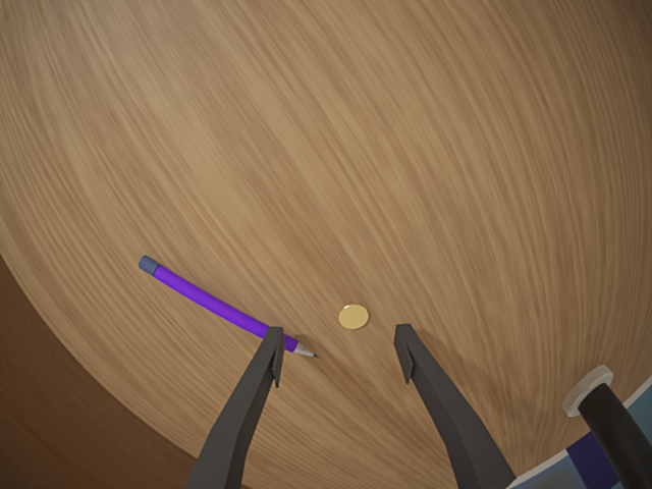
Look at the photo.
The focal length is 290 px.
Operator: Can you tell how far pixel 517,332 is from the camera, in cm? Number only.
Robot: 20.4
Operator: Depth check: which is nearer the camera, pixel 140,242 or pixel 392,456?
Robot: pixel 140,242
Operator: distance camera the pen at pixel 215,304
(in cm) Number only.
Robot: 17.8
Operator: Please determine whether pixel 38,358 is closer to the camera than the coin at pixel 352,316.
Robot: no
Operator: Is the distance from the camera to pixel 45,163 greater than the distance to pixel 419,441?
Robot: no
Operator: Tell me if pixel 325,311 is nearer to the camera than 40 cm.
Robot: yes
